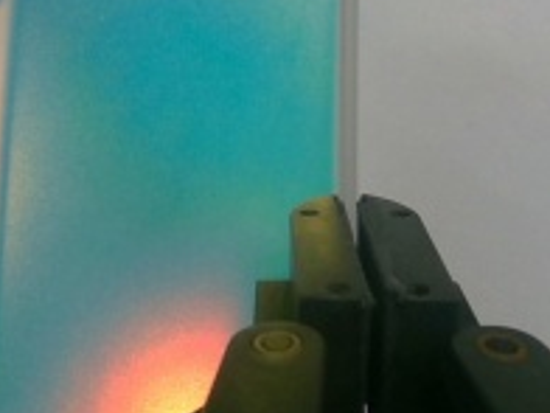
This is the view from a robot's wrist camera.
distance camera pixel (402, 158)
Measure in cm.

23.2 cm

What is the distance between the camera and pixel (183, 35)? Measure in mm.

162 mm

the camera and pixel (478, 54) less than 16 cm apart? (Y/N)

N

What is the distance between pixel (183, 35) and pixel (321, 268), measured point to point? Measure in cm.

9.9 cm

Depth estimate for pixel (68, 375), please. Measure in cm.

14.2 cm

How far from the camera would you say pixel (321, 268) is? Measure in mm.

85 mm

